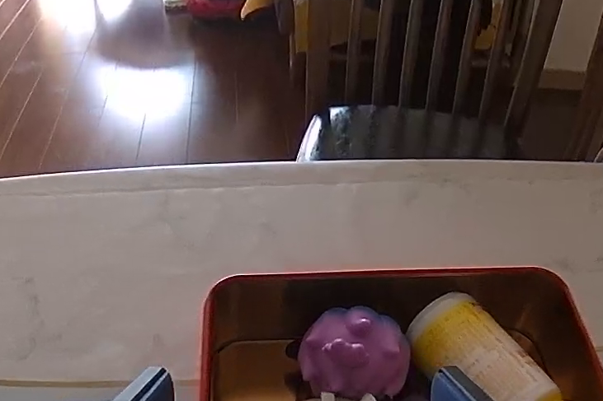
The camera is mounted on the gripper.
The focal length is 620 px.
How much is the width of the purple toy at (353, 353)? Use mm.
50 millimeters wide.
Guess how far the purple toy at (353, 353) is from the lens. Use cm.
Close to 26.5 centimeters.
